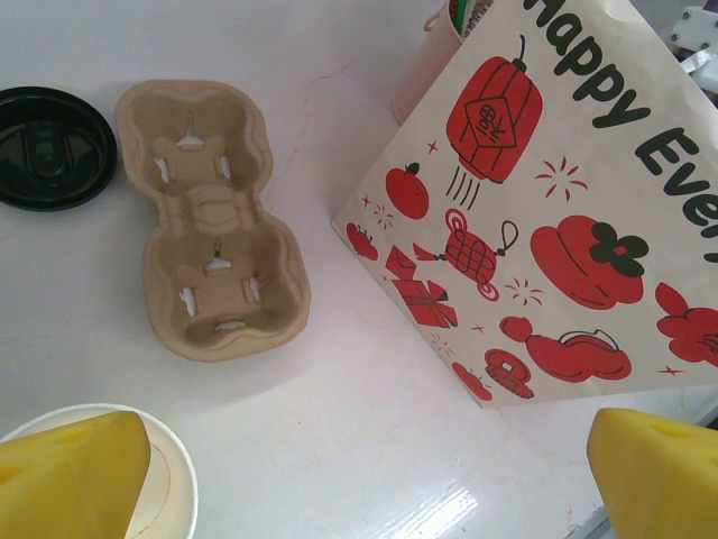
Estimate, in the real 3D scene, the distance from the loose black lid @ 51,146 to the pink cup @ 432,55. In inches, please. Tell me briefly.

Best guess: 12.2 inches.

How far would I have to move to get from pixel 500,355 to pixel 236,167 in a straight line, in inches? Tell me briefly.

approx 9.9 inches

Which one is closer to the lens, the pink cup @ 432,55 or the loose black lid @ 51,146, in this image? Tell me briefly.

the loose black lid

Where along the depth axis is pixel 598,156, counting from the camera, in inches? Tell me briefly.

Close to 7.6 inches.

